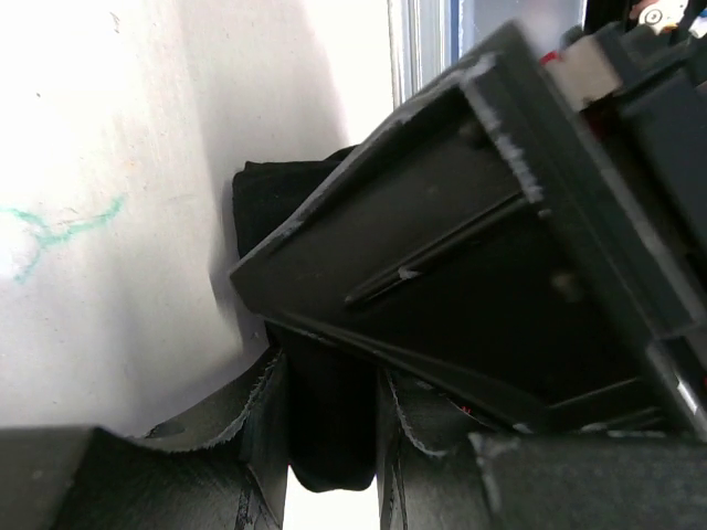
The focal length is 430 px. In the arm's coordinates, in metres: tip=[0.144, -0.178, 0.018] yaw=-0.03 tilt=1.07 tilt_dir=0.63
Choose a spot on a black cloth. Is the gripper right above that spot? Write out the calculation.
Black cloth: at (333, 383)
Spot straight below the gripper: (297, 327)
Offset right in the image ≈ -0.023 m (measured parallel to the ground, though from here the point appears right of the landing spot)
Offset up in the image ≈ -0.001 m
Image right, in the arm's axes = (cos(yaw), sin(yaw)) = (cos(-0.03), sin(-0.03)) = (1.000, -0.030)
Image up, in the arm's axes = (-sin(yaw), cos(yaw)) = (0.030, 1.000)
Move = offset right × image right + offset up × image up = -0.023 × (1.000, -0.030) + (-0.001) × (0.030, 1.000) = (-0.023, 0.000) m
Target = tip + move = (0.144, -0.178) + (-0.023, 0.000) = (0.121, -0.178) m
Length of the move = √((-0.023)² + 0.000²) = 0.023 m
Lined up (within 0.02 m)? 0.023 ≥ 0.02, so no
